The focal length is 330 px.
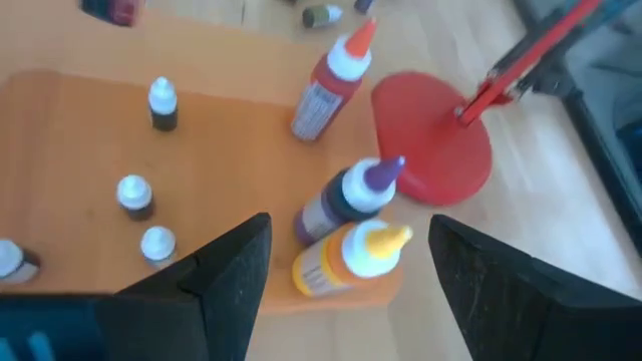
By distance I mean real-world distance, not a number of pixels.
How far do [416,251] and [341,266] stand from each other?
138mm

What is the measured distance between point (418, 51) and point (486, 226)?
22.6 centimetres

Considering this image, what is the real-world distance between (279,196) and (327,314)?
9.6 centimetres

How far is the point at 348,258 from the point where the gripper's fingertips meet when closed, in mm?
61

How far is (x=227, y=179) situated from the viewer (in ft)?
0.816

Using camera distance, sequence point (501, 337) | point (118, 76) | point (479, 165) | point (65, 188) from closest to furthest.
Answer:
point (501, 337) < point (65, 188) < point (118, 76) < point (479, 165)

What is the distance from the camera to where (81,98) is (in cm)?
23.3

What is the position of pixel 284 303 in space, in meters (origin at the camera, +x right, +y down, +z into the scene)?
(-0.026, 0.086, 0.229)

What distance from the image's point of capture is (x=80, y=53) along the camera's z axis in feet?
0.805

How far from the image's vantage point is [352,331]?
239 mm

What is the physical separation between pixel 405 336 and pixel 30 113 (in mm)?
312

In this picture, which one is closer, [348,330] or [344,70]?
[344,70]

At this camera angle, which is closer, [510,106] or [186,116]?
[186,116]

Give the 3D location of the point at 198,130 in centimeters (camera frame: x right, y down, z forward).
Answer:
(-9.7, -3.9, 25.6)

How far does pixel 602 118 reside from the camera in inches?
18.64

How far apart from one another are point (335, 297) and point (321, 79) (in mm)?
159

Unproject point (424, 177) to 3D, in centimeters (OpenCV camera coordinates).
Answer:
(9.3, -0.2, 29.3)

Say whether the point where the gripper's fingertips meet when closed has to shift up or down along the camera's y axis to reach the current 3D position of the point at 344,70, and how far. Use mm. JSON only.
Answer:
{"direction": "up", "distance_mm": 91}

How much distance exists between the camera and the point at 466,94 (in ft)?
1.336

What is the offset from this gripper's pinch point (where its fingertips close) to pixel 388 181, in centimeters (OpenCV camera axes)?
(2.4, -1.8, 5.7)

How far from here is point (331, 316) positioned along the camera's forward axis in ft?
0.779

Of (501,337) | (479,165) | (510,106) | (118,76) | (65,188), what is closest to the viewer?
(501,337)

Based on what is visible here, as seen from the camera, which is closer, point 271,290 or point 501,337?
point 501,337

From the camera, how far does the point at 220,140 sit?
260mm

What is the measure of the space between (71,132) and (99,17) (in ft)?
0.426

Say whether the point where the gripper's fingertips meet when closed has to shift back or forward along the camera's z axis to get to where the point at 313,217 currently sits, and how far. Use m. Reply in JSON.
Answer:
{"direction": "forward", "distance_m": 0.109}

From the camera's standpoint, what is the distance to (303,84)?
1.034ft
